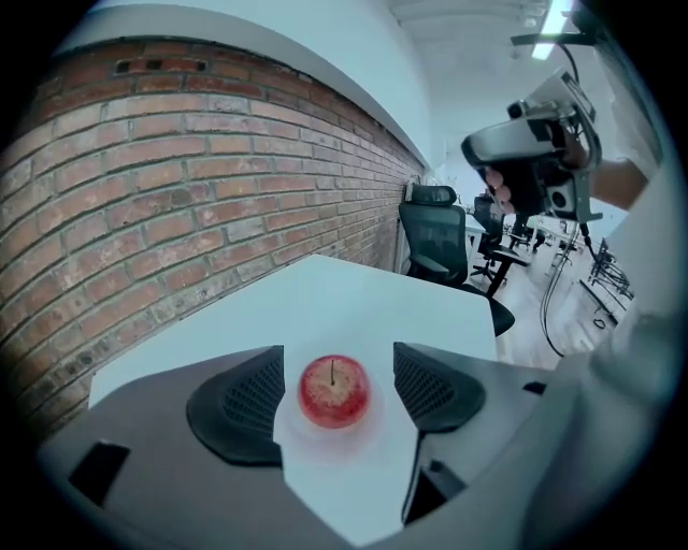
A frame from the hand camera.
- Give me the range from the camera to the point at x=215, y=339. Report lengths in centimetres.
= 25.8
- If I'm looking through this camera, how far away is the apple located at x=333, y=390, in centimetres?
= 12.5
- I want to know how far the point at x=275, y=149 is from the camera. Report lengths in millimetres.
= 392
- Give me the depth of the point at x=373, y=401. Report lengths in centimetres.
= 17.3
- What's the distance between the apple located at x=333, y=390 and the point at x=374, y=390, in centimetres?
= 9.6
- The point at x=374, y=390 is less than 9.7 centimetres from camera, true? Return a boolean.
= False
